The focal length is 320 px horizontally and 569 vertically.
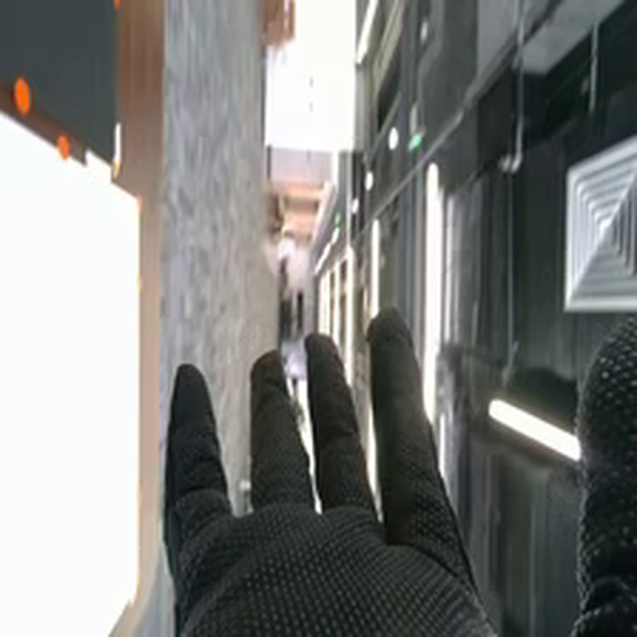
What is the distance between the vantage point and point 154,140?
18.81 inches

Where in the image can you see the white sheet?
[63,385]

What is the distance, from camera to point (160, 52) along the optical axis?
1.627 feet
